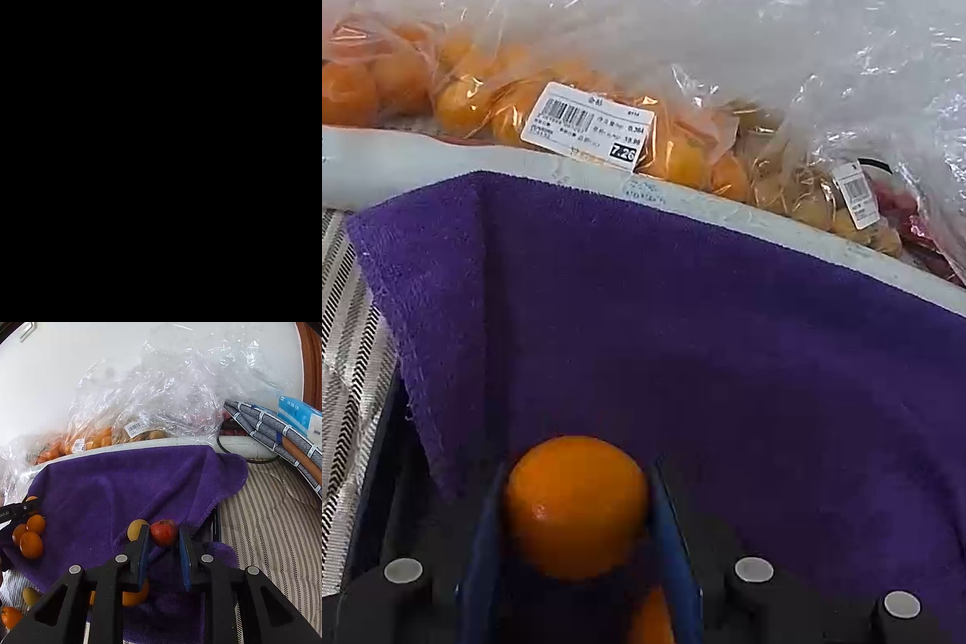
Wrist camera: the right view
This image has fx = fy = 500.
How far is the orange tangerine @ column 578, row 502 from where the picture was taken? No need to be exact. Around 0.10 metres
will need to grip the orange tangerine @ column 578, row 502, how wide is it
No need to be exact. Around 0.03 metres
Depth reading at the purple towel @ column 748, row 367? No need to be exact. Around 0.18 metres
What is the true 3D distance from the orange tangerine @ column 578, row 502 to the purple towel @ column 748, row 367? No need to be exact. Around 0.11 metres
